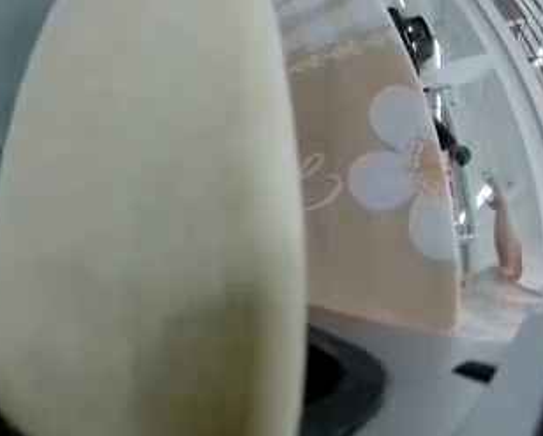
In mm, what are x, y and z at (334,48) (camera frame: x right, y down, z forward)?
(94, -208, 315)

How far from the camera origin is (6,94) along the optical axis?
0.357 meters

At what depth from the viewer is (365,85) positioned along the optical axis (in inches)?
11.60

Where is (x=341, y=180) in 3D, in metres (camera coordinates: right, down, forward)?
(0.075, -0.038, 0.297)

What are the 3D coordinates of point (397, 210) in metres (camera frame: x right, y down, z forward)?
(0.122, -0.004, 0.270)

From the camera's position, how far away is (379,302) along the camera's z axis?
0.266 meters

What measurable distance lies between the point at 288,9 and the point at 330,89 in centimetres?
16.9

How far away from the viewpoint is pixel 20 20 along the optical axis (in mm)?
359

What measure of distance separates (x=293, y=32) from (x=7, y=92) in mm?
633

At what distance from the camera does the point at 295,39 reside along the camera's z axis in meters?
0.341

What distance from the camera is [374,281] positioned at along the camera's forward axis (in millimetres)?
271

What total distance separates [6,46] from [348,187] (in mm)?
792

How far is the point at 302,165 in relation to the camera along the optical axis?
320 mm

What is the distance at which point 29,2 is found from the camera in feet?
1.217

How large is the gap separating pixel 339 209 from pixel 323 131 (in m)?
0.090

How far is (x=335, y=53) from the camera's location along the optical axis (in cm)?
31.3
